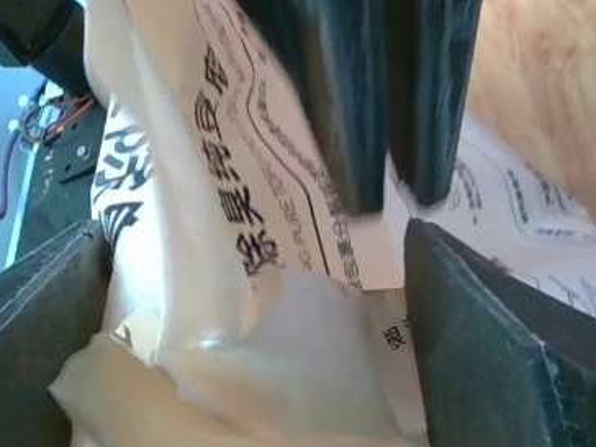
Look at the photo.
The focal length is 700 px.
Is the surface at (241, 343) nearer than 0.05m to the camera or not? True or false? False.
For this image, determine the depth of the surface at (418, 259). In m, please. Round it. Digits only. 0.14
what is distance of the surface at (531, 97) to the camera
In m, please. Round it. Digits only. 0.34
